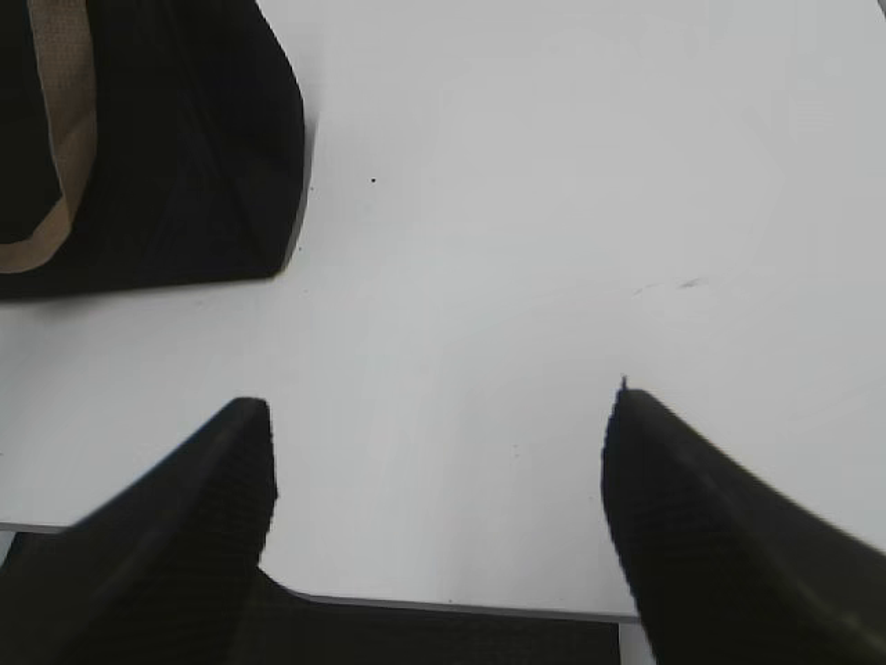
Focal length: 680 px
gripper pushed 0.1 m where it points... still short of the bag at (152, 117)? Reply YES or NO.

YES

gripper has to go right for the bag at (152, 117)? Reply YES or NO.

NO

